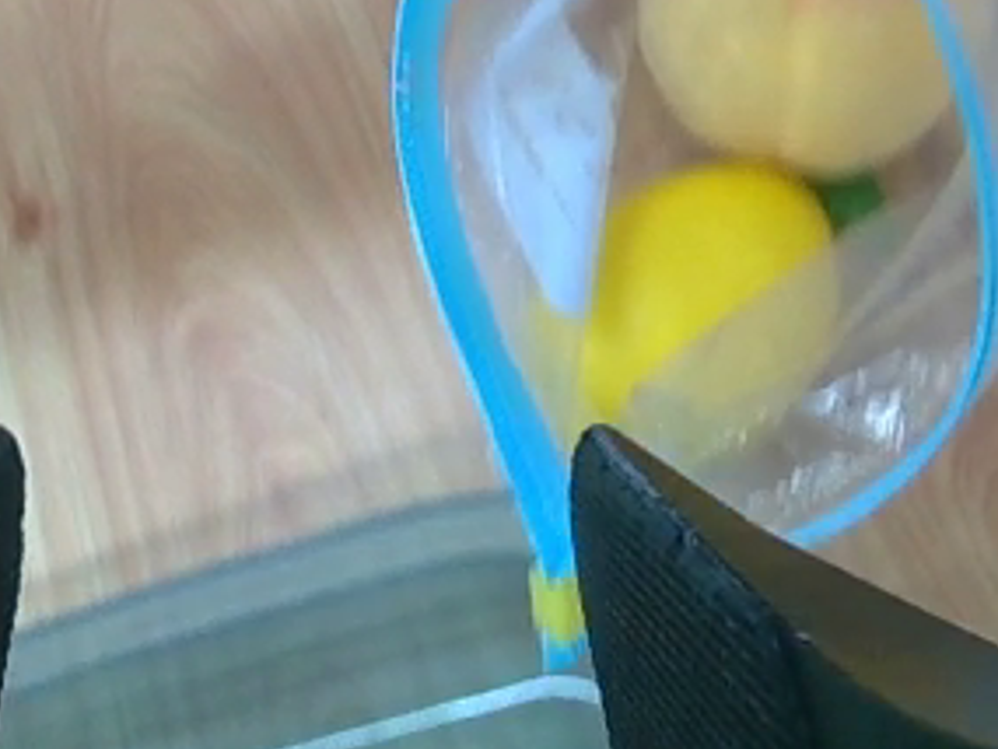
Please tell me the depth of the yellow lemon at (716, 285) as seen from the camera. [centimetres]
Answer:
30.7 cm.
